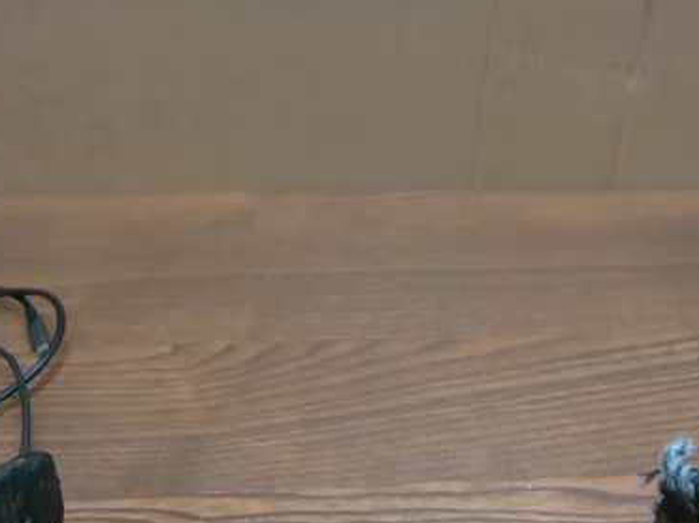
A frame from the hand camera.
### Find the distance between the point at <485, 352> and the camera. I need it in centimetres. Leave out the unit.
39.1

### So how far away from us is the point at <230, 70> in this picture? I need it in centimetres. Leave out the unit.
56.8

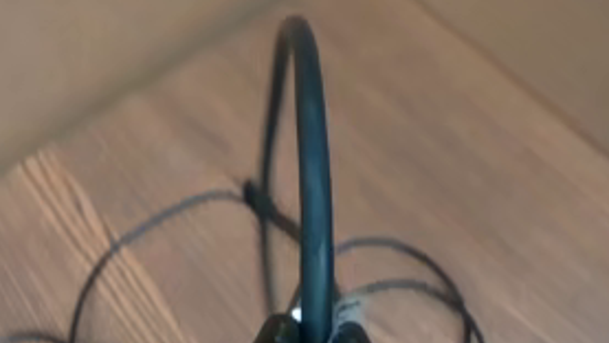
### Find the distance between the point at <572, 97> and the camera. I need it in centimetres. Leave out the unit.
63.2

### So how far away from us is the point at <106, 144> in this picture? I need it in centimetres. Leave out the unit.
64.8

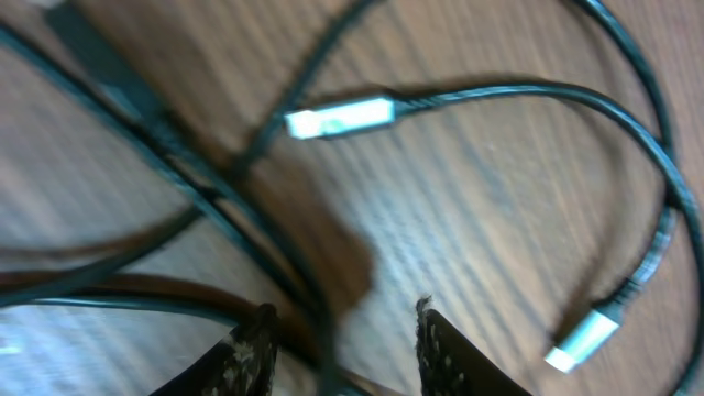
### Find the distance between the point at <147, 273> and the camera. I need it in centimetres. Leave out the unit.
9.9

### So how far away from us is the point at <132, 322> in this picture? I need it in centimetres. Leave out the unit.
10.0

